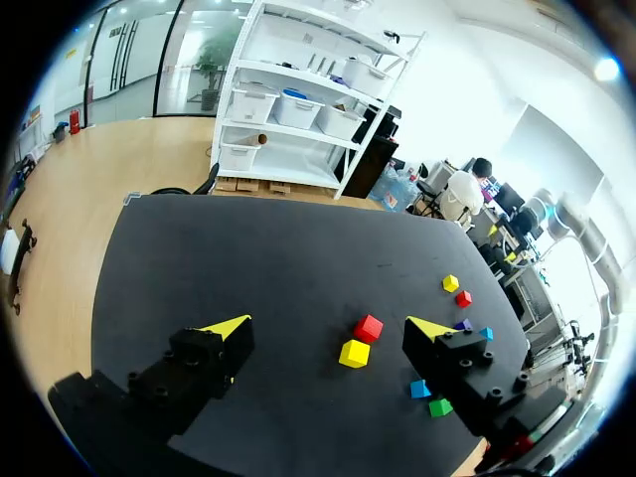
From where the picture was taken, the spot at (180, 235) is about 29cm away.
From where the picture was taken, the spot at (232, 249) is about 32cm away.
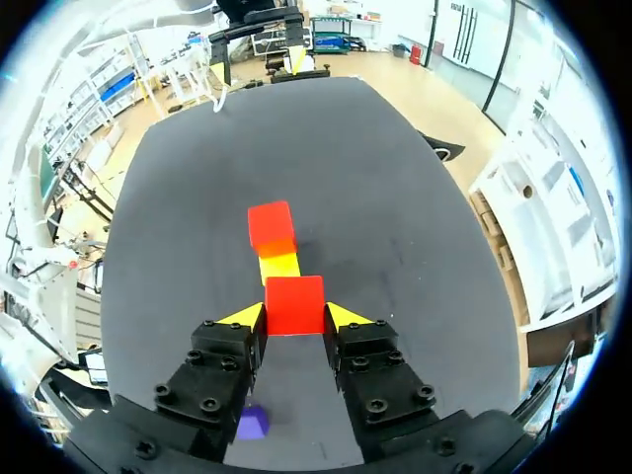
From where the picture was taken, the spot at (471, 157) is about 140cm away.
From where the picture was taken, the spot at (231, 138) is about 38cm away.
